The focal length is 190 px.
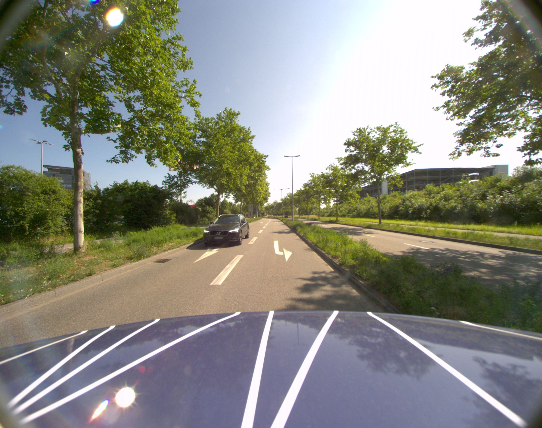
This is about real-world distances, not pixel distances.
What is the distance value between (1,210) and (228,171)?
1318 centimetres

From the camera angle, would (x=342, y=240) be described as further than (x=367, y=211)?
No

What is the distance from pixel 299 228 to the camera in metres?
16.4

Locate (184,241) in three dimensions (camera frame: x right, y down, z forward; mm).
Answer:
(-5278, 1515, 11533)

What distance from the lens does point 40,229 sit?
35.6 feet

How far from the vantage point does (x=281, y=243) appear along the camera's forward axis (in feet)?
36.0

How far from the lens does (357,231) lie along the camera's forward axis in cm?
1854

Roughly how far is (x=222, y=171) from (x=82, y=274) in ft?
42.8

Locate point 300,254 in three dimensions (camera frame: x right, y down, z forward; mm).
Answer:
(1186, 1614, 8064)

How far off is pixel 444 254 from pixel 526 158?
19.4ft

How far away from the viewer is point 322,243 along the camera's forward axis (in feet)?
27.8

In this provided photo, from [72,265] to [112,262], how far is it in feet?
3.16

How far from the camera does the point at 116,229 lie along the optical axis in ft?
53.9

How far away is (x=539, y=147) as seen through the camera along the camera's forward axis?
8.40 m

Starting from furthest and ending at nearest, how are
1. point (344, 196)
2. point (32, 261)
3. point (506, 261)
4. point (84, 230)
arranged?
1. point (344, 196)
2. point (84, 230)
3. point (506, 261)
4. point (32, 261)

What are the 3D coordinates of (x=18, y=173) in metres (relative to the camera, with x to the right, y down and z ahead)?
(-12.92, -2.17, 9.70)

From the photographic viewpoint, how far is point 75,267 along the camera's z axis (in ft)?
18.2

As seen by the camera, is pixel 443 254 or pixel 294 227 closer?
pixel 443 254

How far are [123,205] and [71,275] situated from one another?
58.3ft

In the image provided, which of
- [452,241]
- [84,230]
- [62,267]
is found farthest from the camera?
[84,230]

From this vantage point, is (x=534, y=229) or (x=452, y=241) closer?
(x=452, y=241)

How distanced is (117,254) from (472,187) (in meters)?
37.5

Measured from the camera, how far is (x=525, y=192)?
56.9 feet
